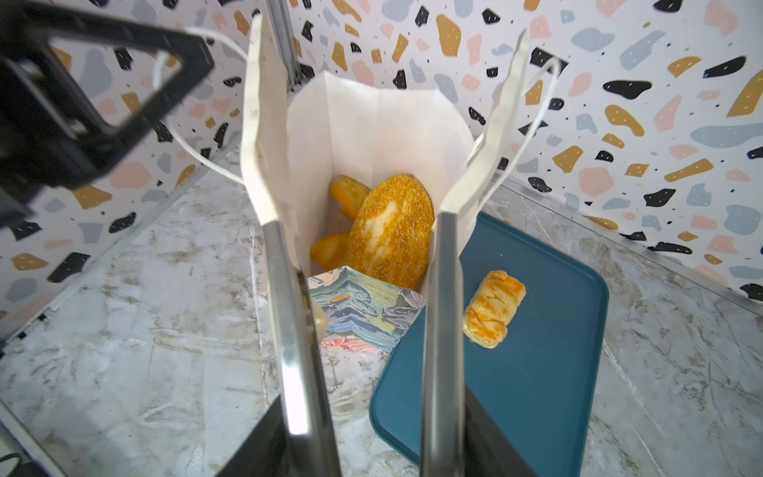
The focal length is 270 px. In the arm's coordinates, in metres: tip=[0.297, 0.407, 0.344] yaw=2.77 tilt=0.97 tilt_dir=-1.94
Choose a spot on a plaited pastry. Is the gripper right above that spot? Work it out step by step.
Plaited pastry: pixel (348, 191)
Going straight down, the gripper lands at: (371, 393)
Offset right in the image ≈ -0.032 m
Offset up in the image ≈ 0.222 m
Image right, in the arm's axes = (cos(yaw), sin(yaw)) = (cos(2.77), sin(2.77)) = (-0.932, 0.363)
Image up, in the arm's axes = (-sin(yaw), cos(yaw)) = (-0.363, -0.932)
Move = offset right · image right + offset up · image up = -0.032 · (-0.932, 0.363) + 0.222 · (-0.363, -0.932) = (-0.051, -0.219) m
Target = tip + move = (0.297, 0.407) + (-0.051, -0.219) = (0.246, 0.188) m
Distance to move = √((-0.051)² + (-0.219)²) = 0.225 m
Lined up (within 0.02 m)? 0.225 ≥ 0.02, so no
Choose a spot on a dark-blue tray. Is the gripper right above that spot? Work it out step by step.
Dark-blue tray: pixel (531, 380)
Going straight down, the gripper lands at: (371, 393)
Offset right in the image ≈ 0.232 m
Offset up in the image ≈ 0.015 m
Image right, in the arm's axes = (cos(yaw), sin(yaw)) = (cos(2.77), sin(2.77)) = (-0.932, 0.363)
Image up, in the arm's axes = (-sin(yaw), cos(yaw)) = (-0.363, -0.932)
Move = offset right · image right + offset up · image up = 0.232 · (-0.932, 0.363) + 0.015 · (-0.363, -0.932) = (-0.222, 0.070) m
Target = tip + move = (0.297, 0.407) + (-0.222, 0.070) = (0.075, 0.477) m
Distance to move = √((-0.222)² + 0.070²) = 0.233 m
Lined up (within 0.02 m)? 0.233 ≥ 0.02, so no
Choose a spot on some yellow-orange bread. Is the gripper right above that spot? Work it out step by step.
Yellow-orange bread: pixel (499, 295)
Going straight down, the gripper lands at: (371, 393)
Offset right in the image ≈ 0.189 m
Offset up in the image ≈ 0.119 m
Image right, in the arm's axes = (cos(yaw), sin(yaw)) = (cos(2.77), sin(2.77)) = (-0.932, 0.363)
Image up, in the arm's axes = (-sin(yaw), cos(yaw)) = (-0.363, -0.932)
Move = offset right · image right + offset up · image up = 0.189 · (-0.932, 0.363) + 0.119 · (-0.363, -0.932) = (-0.219, -0.042) m
Target = tip + move = (0.297, 0.407) + (-0.219, -0.042) = (0.078, 0.365) m
Distance to move = √((-0.219)² + (-0.042)²) = 0.223 m
Lined up (within 0.02 m)? 0.223 ≥ 0.02, so no
